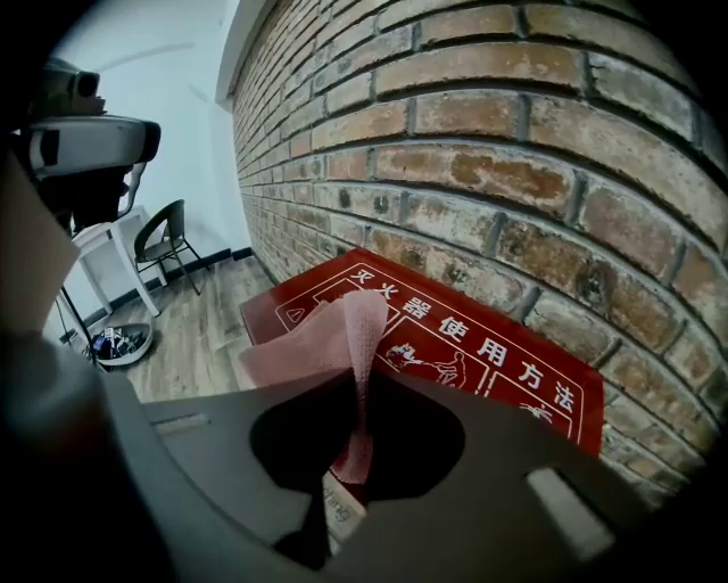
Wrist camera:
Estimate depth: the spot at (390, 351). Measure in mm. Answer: 126
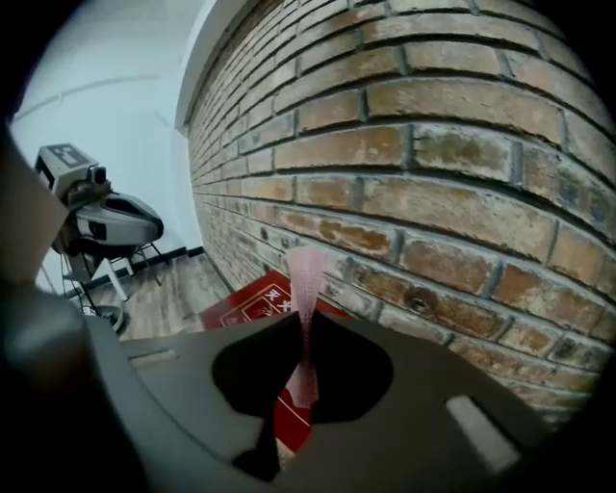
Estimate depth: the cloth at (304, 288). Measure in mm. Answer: 98
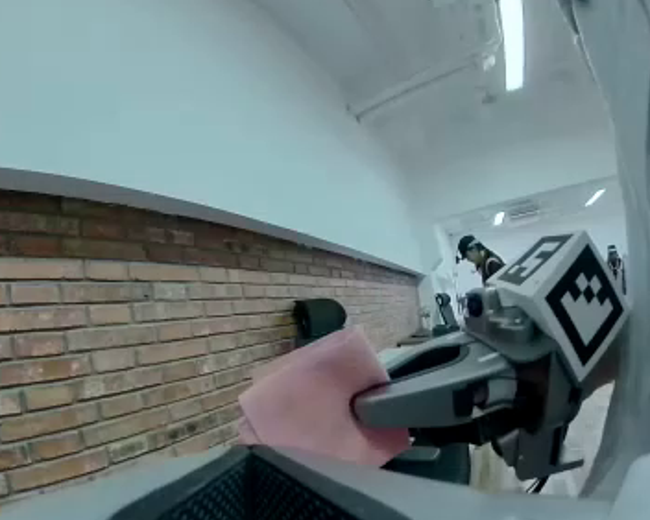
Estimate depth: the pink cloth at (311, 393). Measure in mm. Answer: 172
